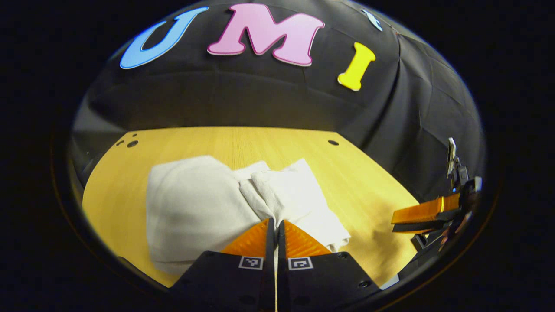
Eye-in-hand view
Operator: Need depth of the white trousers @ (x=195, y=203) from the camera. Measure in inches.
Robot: About 5.6 inches
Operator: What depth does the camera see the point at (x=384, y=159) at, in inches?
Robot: About 24.0 inches
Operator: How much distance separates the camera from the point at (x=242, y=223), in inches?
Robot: About 5.3 inches
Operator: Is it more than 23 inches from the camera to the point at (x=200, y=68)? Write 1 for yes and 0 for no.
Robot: 0
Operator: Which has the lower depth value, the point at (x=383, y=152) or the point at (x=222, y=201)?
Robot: The point at (x=222, y=201)
